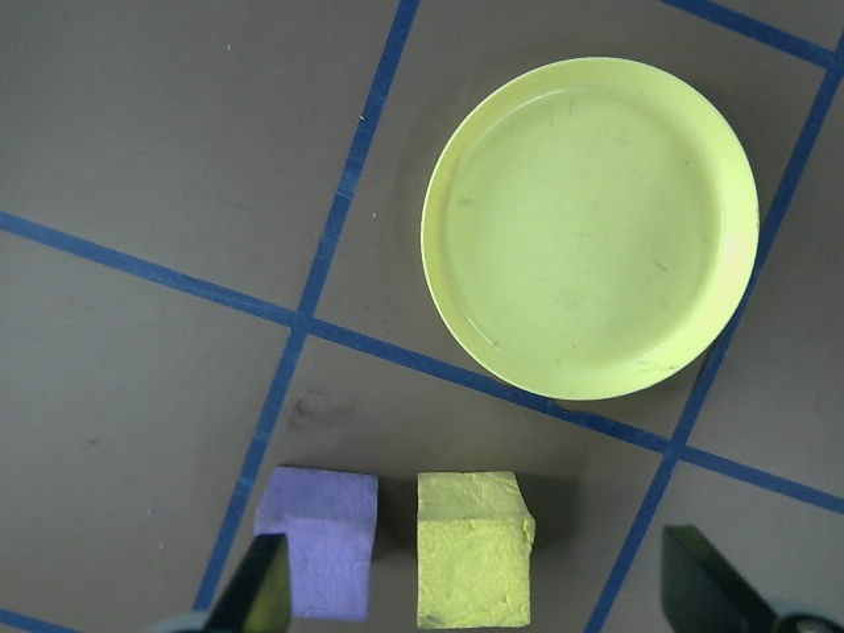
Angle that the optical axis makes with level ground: 81°
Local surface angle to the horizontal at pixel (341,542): 3°
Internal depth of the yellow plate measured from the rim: 1.6 centimeters
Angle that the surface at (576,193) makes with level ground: 1°
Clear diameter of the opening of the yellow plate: 17.5 centimeters
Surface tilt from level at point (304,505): 90°
